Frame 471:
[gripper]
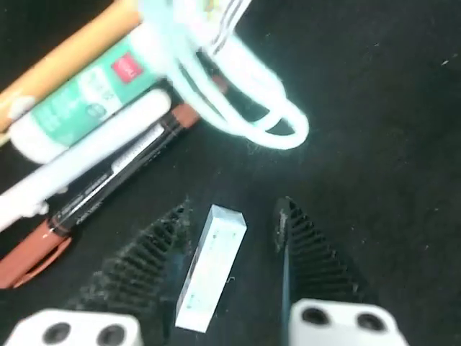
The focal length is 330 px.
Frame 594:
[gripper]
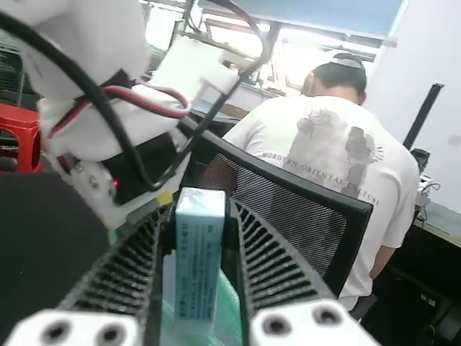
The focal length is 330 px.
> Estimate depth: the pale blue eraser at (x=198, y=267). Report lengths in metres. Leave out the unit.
0.140
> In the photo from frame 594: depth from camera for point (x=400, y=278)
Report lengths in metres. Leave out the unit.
1.404
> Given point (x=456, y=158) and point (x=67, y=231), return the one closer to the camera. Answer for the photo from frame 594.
point (x=67, y=231)
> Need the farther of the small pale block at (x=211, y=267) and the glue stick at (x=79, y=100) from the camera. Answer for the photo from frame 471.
small pale block
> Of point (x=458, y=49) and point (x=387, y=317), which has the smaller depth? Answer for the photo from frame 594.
point (x=387, y=317)
